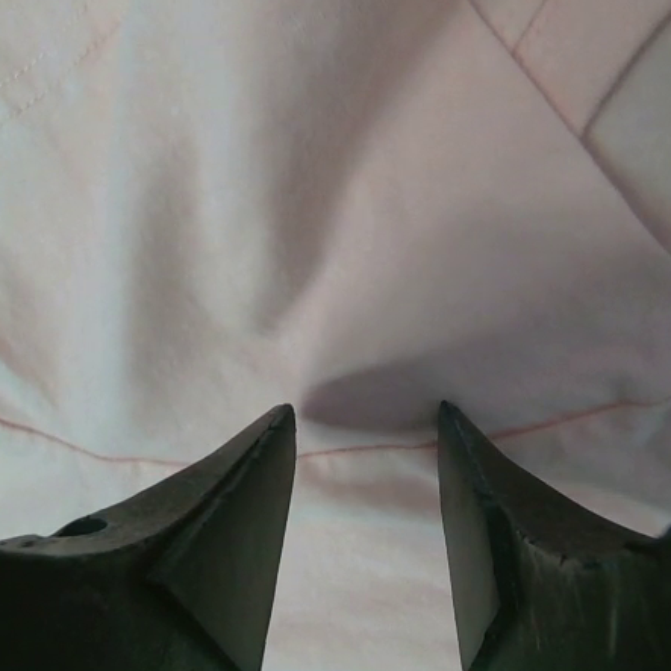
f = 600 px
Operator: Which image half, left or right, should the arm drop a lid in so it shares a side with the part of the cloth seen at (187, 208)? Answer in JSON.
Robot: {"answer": "left"}
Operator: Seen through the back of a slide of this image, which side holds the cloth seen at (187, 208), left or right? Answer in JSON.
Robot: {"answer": "right"}
